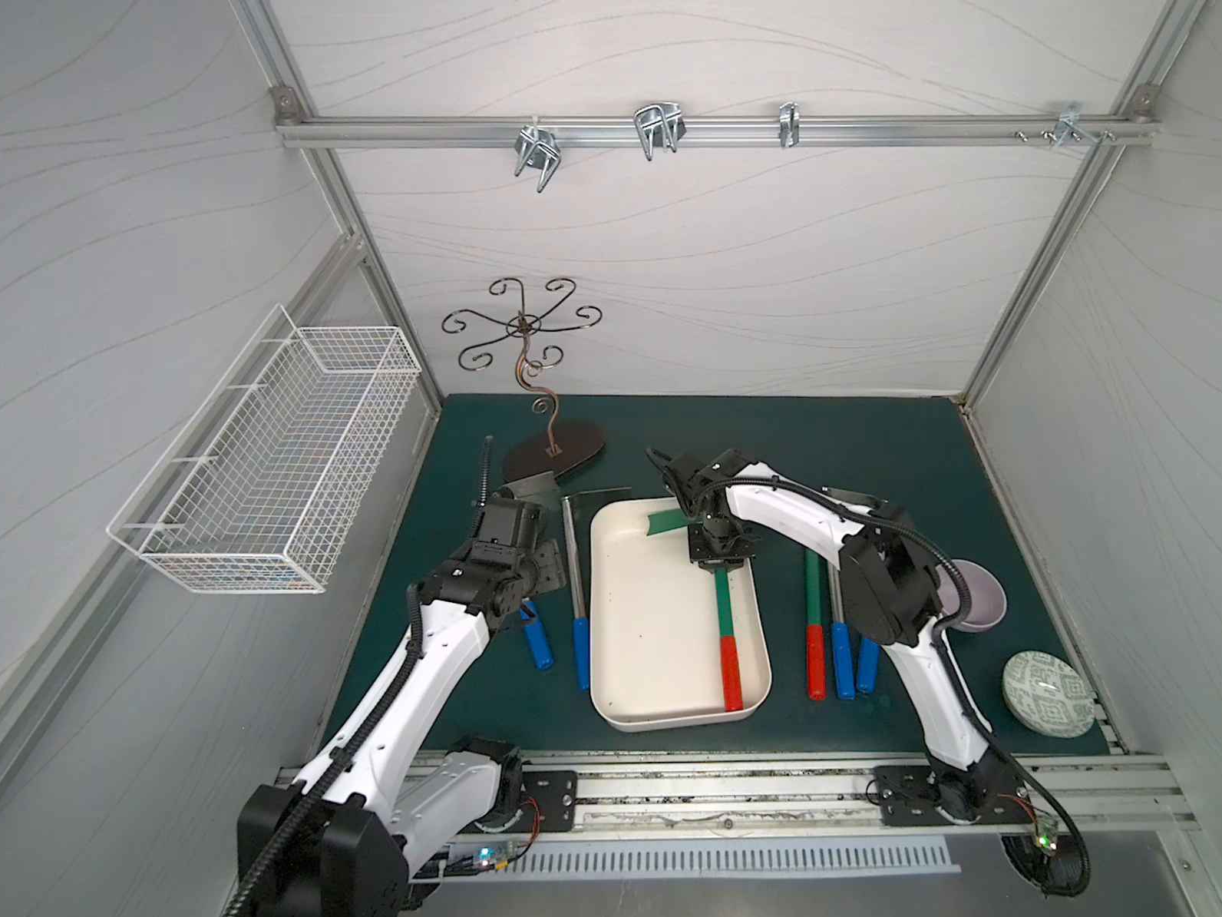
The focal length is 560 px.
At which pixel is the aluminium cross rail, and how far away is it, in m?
(294, 132), 0.786 m
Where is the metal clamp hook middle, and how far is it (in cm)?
(658, 125), 78.3 cm
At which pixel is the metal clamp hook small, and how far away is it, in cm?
(789, 130), 79.3 cm
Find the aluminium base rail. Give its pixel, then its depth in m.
(1144, 792), 0.777 m
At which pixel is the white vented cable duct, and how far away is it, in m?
(939, 857), 0.719 m
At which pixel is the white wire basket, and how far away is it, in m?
(263, 490), 0.696 m
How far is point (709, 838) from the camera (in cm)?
73.0
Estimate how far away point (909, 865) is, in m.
0.71
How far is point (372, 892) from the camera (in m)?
0.39
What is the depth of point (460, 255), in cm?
99.7
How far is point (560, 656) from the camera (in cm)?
87.1
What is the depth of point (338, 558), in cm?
63.6
